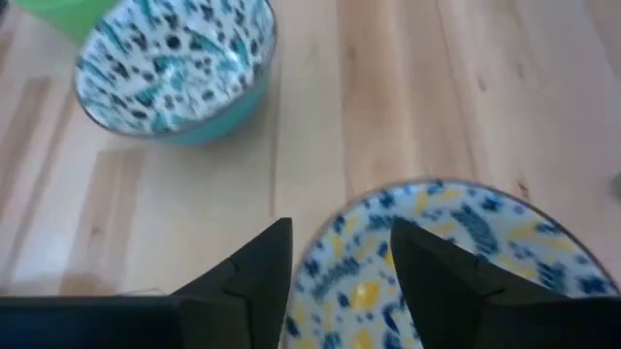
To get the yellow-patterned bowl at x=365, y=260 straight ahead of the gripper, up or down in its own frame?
down
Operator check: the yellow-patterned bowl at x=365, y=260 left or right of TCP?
right
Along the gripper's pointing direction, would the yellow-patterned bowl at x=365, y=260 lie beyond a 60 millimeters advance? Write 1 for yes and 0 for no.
0
